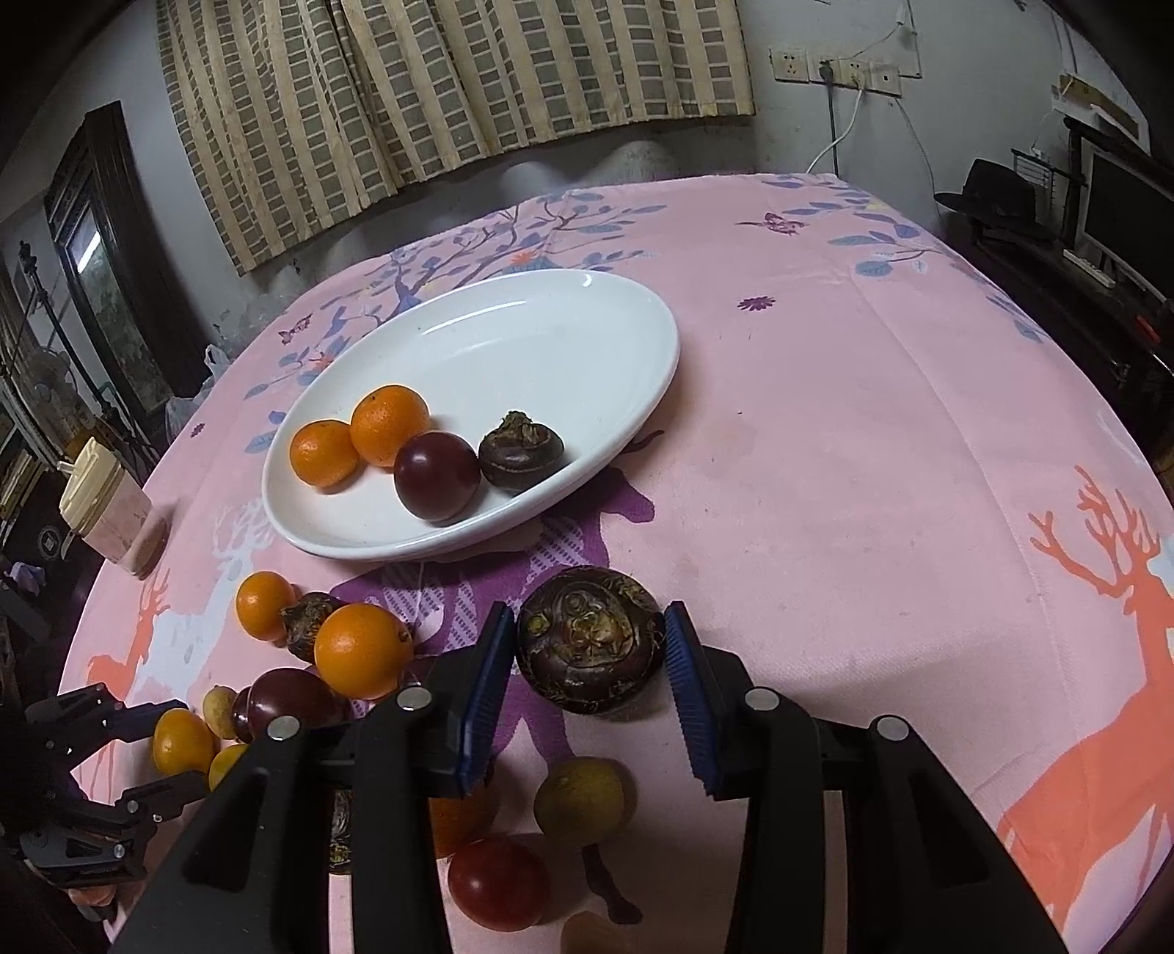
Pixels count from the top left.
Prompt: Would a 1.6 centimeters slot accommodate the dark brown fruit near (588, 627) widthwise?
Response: nope

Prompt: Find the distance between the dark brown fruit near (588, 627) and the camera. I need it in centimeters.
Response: 11.2 centimeters

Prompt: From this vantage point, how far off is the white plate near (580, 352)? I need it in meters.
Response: 0.263 meters

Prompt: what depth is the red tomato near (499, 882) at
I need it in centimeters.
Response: 8.5 centimeters

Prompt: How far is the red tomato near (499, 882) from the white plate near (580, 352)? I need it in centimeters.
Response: 26.1 centimeters

